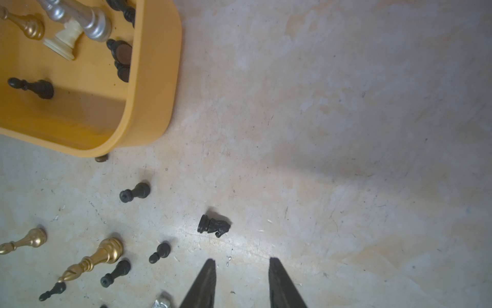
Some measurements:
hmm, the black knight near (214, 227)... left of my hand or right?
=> Left
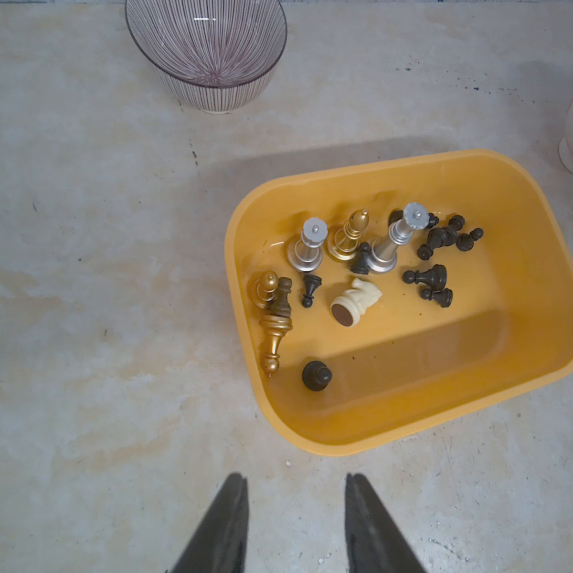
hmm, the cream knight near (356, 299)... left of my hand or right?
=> Right
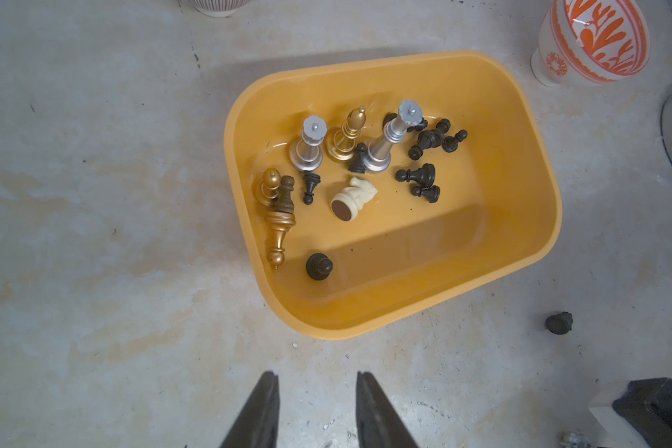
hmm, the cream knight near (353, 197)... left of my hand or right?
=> Right
